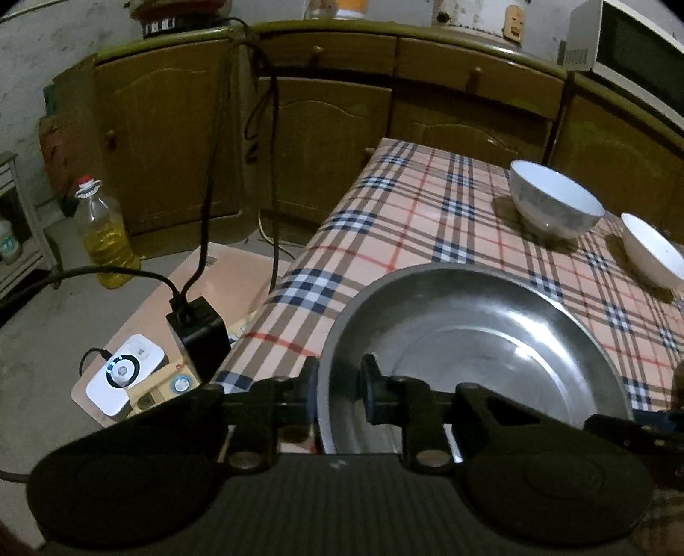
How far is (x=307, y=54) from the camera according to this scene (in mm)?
617

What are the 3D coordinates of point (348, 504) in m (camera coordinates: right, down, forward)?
(0.001, 0.038, 0.047)

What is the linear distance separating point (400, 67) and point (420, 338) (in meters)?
0.642

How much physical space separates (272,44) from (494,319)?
0.826 metres

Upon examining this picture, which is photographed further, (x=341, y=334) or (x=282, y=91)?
(x=282, y=91)

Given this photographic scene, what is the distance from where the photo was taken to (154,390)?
0.254 metres

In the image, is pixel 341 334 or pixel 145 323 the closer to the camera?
pixel 341 334

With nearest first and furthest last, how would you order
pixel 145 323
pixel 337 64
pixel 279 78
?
pixel 145 323 → pixel 337 64 → pixel 279 78

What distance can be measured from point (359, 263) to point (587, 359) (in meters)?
0.191

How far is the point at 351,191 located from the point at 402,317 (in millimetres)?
210

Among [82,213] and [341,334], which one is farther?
[82,213]

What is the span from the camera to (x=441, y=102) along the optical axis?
0.602 meters

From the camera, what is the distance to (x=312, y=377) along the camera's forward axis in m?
0.121

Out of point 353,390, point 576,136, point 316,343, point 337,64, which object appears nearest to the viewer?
point 353,390

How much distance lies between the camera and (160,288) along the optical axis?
1.321ft

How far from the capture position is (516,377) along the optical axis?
0.187 m

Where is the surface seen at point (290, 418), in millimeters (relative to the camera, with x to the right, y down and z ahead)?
(-17, 42, 99)

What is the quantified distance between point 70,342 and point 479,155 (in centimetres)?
118.1

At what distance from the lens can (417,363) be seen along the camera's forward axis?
18.8cm

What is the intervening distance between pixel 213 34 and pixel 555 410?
95.8cm

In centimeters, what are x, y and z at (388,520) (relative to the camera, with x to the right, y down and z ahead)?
(0.8, 3.8, 4.3)

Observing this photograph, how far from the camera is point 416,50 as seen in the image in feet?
1.726

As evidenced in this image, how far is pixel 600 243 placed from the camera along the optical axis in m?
0.351
